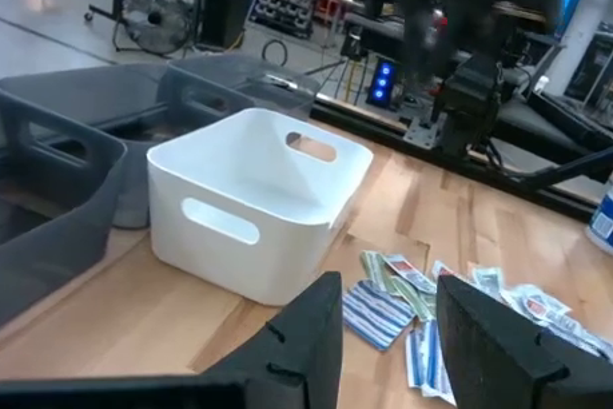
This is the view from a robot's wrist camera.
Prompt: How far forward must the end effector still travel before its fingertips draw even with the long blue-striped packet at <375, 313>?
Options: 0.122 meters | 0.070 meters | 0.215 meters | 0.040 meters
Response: 0.215 meters

